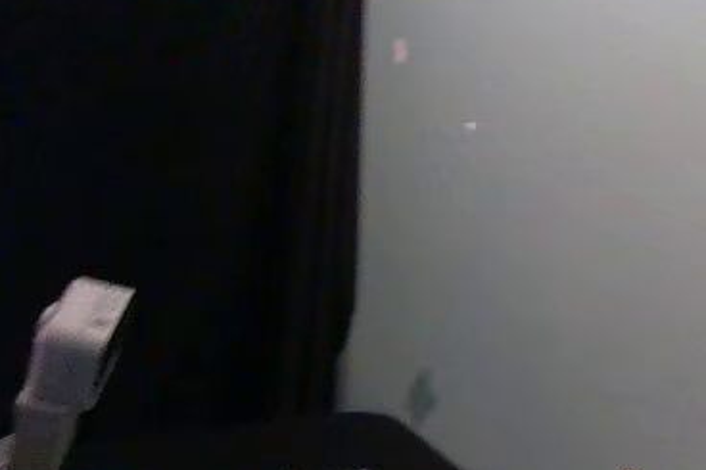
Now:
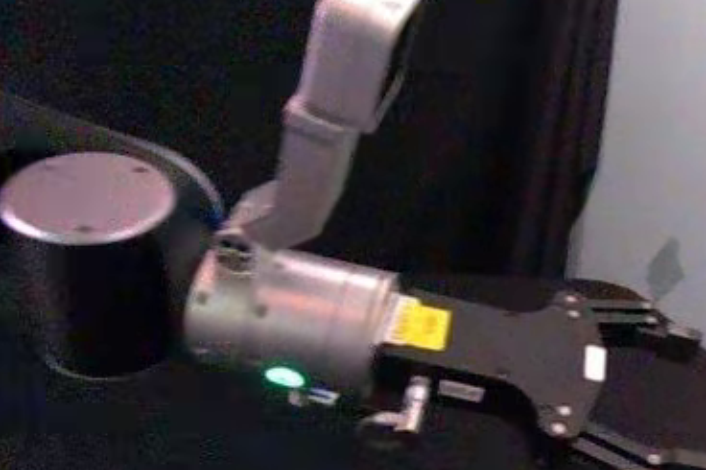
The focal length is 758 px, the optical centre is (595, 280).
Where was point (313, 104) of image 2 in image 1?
[39, 395]
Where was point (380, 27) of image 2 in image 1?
[91, 343]
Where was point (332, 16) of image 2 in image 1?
[50, 340]
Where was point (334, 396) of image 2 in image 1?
out of view
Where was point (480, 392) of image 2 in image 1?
out of view
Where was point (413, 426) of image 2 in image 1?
out of view
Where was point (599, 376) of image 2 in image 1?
out of view
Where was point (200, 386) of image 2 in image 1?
out of view
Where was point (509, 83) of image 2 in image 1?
[261, 233]
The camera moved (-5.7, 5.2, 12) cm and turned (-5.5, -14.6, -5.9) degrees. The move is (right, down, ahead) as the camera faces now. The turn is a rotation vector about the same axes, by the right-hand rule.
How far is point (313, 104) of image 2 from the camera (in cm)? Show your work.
Match in image 1: (39, 395)
Lens distortion: too large to triangulate
Depth by eye ≈ 23.8 cm
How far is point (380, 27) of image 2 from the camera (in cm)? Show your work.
Match in image 1: (91, 343)
Lens distortion: small
Corrected for the turn = (91, 343) rotated by (5.5, 14.6, 5.9) degrees = (334, 230)
Shift in y = 230 - 27 = 203 px
Pixels from centre = 230 - 280 = -50 px
Depth = (focal length · move down - pixels from centre · move ahead) / shift = (758 · 5.2 - (-50) · 12) / 203 = (3941.6 - (-600)) / 203 = 4541.6 / 203 = 22.4 cm
